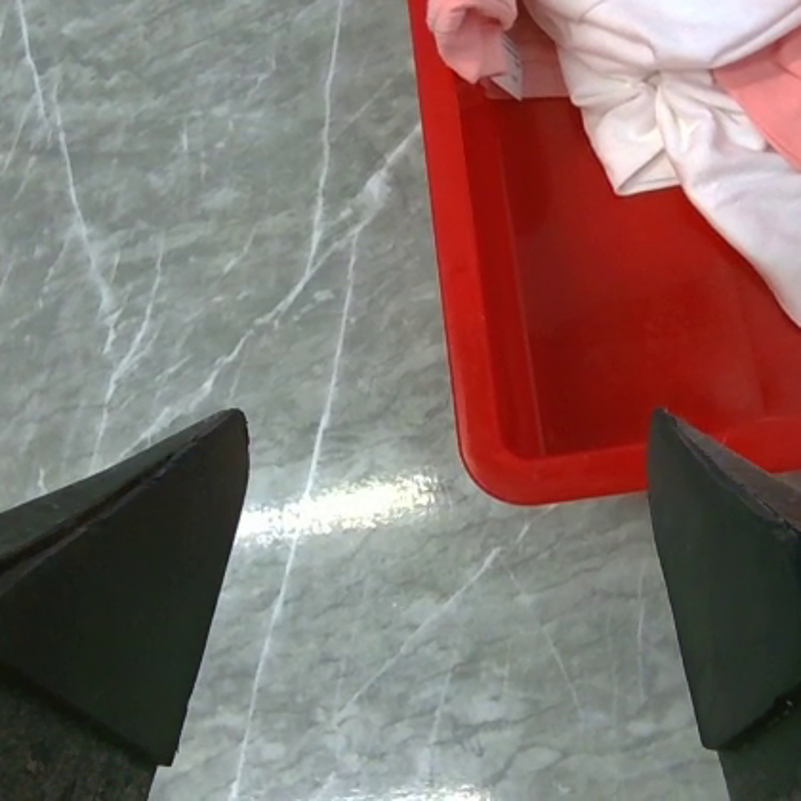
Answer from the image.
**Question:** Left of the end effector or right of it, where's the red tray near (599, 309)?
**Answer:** right

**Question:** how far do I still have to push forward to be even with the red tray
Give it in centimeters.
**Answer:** 12.5 centimeters

